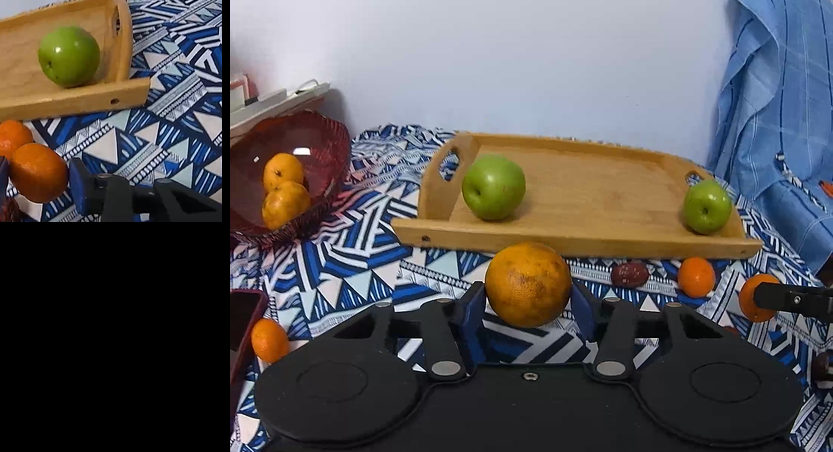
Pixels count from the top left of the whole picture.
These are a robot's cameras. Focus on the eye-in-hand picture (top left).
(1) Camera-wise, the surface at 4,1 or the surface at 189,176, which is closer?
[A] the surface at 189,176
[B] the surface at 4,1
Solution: A
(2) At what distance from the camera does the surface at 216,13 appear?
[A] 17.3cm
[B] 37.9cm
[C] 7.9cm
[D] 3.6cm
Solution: B
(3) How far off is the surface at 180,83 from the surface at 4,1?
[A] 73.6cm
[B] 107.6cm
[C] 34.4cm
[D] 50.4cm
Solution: D
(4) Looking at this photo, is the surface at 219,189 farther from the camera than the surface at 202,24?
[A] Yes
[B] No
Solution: B
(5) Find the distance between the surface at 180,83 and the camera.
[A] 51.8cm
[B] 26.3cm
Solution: B
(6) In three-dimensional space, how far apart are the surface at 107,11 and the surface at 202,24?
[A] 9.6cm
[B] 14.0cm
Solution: B
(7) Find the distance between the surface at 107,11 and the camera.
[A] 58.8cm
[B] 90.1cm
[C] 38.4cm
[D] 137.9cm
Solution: C
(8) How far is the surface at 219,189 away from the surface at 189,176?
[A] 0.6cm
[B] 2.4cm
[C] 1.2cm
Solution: B
